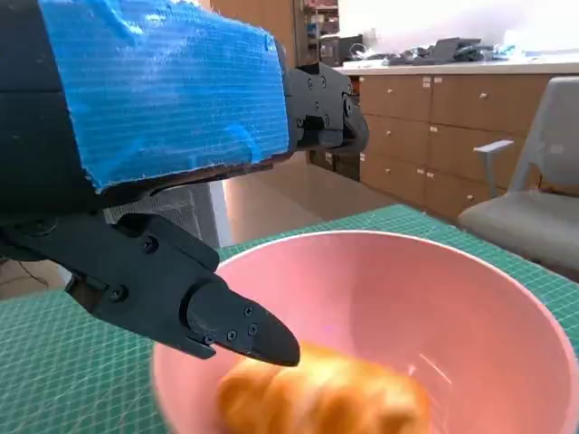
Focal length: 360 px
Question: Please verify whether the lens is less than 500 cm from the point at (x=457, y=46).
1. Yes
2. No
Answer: 1

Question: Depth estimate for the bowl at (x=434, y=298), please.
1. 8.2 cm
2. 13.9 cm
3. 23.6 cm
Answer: 3

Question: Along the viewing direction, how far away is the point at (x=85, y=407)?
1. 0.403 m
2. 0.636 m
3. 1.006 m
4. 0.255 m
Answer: 4

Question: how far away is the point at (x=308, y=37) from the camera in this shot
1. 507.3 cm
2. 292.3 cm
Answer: 2

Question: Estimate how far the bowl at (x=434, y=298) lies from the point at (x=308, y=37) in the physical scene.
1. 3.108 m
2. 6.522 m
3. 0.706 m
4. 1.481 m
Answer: 1

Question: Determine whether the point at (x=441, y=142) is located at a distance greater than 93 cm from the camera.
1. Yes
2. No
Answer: 1

